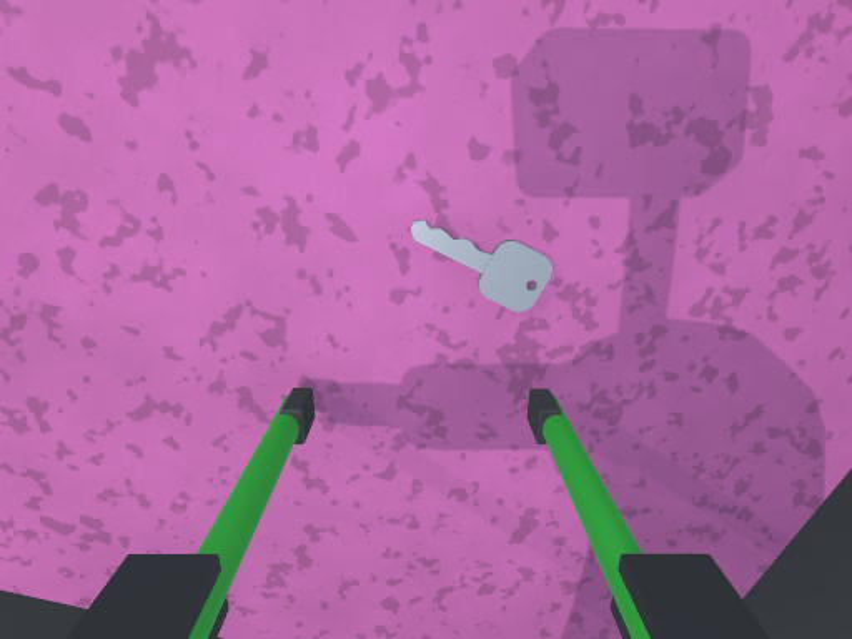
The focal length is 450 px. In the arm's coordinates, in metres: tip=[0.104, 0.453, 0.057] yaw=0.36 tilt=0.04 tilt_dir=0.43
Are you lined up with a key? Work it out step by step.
Key: at (493, 267)
Going straight down, the gripper lands at: (420, 391)
Error right in the picture: about 0.026 m
Error up in the picture: about 0.053 m
Picture right, in the arm's axes = (cos(yaw), sin(yaw)) = (cos(0.36), sin(0.36)) = (0.936, 0.352)
Picture up, in the arm's axes = (-sin(yaw), cos(yaw)) = (-0.352, 0.936)
Move = error right * picture right + error up * picture up = 0.026 * (0.936, 0.352) + 0.053 * (-0.352, 0.936) = (0.006, 0.059) m
Target = tip + move = (0.104, 0.453) + (0.006, 0.059) = (0.110, 0.512) m
Distance to move = sqrt(0.006^2 + 0.059^2) = 0.059 m
Lined up (within 0.02 m)? 0.059 >= 0.02, so no
